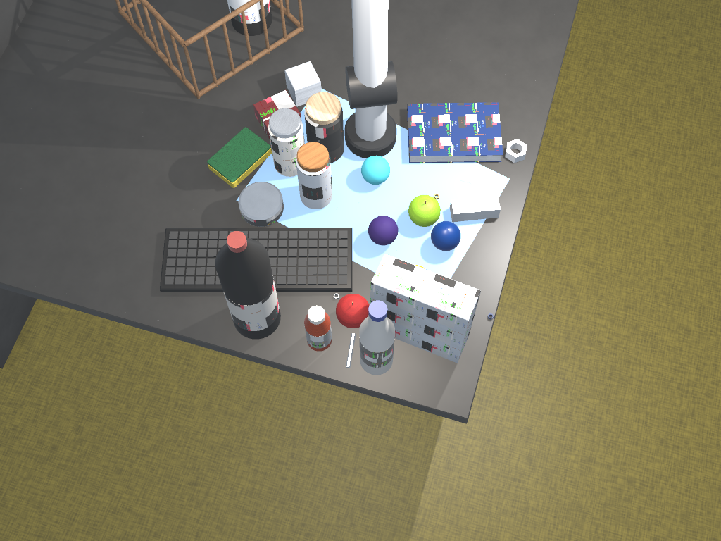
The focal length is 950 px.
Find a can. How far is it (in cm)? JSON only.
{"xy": [261, 203], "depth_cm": 180.7}
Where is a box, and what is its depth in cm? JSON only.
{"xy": [425, 306], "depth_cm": 154.5}
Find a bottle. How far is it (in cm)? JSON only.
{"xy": [248, 286], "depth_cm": 152.1}
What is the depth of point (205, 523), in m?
2.218
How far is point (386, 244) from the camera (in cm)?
178.4
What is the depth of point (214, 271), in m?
1.766
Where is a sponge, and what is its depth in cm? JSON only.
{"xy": [239, 157], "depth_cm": 186.2}
